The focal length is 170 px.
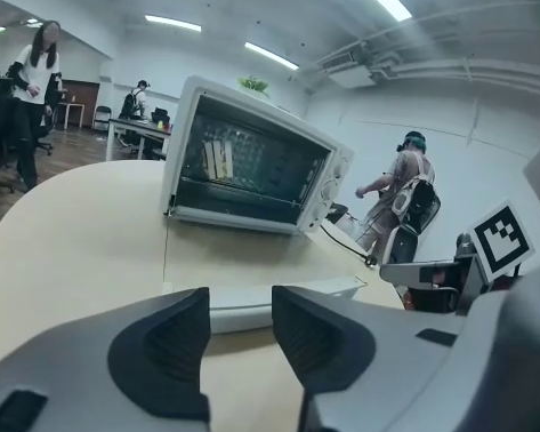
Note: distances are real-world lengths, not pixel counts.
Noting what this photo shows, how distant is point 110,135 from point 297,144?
7.260 ft

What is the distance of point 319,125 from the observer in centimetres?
404.2

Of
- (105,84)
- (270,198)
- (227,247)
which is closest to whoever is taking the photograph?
(227,247)

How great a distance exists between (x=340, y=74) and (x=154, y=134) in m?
3.48

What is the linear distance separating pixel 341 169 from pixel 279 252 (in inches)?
9.91

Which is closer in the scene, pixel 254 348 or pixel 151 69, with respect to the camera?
pixel 254 348

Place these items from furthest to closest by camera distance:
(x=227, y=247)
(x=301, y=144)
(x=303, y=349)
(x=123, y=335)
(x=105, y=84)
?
(x=105, y=84) → (x=301, y=144) → (x=227, y=247) → (x=303, y=349) → (x=123, y=335)

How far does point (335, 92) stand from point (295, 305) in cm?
497.9

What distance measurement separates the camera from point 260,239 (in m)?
0.40

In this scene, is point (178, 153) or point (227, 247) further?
point (227, 247)

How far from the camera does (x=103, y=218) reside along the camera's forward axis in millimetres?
225

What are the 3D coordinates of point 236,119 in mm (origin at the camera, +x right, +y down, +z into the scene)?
(-63, -200, 321)

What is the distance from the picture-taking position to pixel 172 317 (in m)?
0.06

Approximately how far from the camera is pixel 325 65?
2796 mm

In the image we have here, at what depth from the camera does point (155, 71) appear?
9.070ft

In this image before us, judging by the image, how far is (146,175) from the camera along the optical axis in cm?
45.7

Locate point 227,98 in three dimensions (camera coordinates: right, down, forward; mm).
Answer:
(-63, -192, 242)

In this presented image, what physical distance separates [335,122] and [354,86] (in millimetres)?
895

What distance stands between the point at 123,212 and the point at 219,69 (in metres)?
4.79

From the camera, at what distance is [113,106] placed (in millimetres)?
2752

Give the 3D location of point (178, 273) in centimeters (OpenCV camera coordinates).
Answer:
(-12.8, 8.5, 22.0)

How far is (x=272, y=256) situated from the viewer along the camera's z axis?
35.8 centimetres
